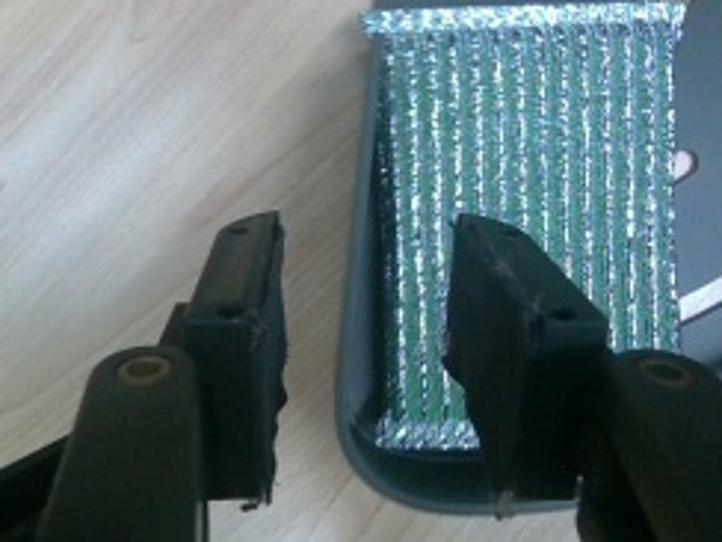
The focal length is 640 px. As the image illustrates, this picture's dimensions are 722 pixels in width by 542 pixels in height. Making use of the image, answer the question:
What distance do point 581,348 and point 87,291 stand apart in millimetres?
168

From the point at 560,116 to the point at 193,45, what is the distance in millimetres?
113

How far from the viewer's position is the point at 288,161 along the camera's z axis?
0.201 metres

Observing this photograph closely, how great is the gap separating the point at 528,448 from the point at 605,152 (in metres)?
0.120

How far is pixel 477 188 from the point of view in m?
0.178

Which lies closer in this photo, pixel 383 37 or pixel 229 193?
pixel 383 37

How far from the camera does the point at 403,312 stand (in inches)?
7.20

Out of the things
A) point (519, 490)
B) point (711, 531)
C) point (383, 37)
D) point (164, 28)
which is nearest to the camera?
point (711, 531)

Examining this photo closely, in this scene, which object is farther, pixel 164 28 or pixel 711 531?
pixel 164 28

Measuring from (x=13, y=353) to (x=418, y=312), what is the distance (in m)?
0.131

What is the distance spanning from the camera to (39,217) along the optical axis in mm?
199

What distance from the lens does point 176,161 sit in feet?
0.655

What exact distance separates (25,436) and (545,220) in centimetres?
17.5

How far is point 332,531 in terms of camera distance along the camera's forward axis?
0.209 metres

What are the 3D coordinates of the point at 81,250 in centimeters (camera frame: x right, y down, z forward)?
(-9.0, -0.7, 20.0)

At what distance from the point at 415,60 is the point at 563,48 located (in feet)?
0.131

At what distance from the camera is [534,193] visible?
17.9cm

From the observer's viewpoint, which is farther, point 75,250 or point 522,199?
point 75,250

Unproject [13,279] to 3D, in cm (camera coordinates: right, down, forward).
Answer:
(-11.3, 0.3, 20.0)

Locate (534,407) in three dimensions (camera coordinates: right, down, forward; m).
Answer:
(0.020, 0.016, 0.079)

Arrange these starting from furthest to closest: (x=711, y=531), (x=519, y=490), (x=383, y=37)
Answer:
(x=383, y=37), (x=519, y=490), (x=711, y=531)

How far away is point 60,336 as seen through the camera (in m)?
0.201

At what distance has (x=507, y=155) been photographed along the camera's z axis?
0.583 ft
